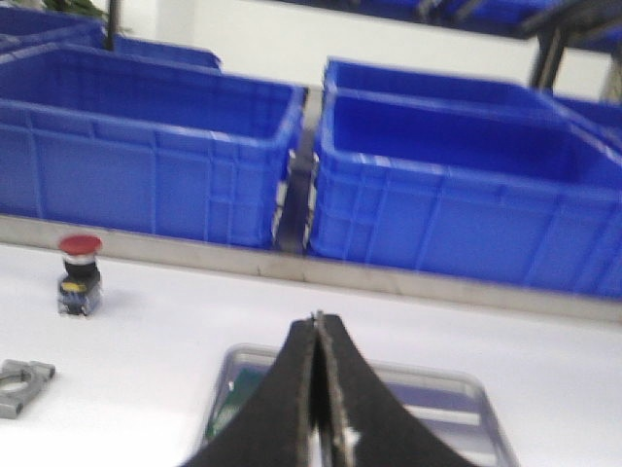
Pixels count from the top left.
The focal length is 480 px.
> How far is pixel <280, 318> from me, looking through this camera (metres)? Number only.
0.523
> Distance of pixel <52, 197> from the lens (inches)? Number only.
22.9
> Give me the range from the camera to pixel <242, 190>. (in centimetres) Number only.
56.1
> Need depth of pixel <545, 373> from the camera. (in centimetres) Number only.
50.2
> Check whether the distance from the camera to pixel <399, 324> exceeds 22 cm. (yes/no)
yes
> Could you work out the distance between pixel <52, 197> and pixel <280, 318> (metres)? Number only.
0.313
